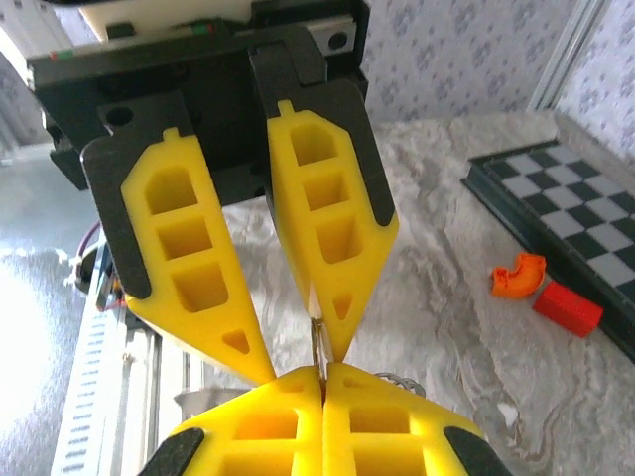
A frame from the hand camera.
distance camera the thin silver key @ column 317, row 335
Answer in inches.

3.9 inches.

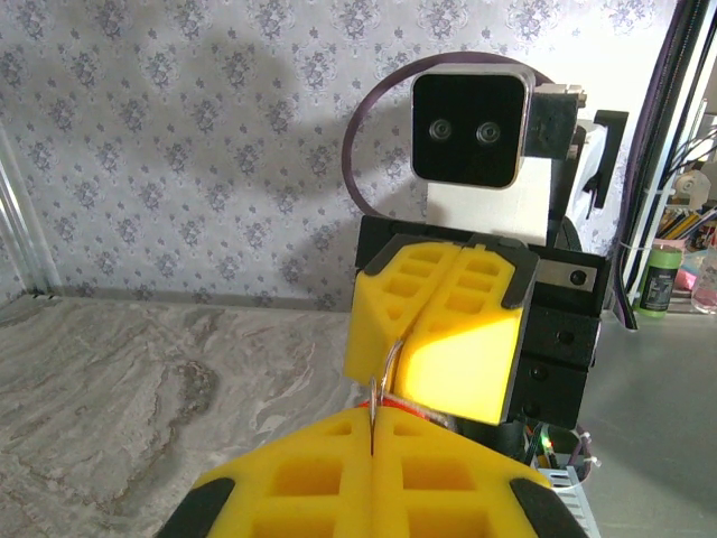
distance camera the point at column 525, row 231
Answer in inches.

9.0 inches.

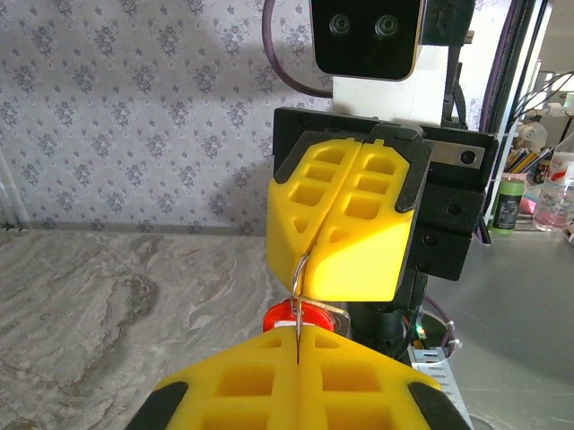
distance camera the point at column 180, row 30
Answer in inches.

24.2 inches.

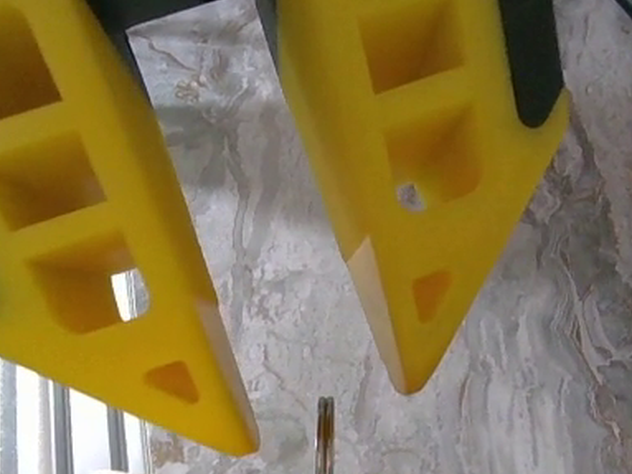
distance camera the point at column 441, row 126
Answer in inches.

3.0 inches.

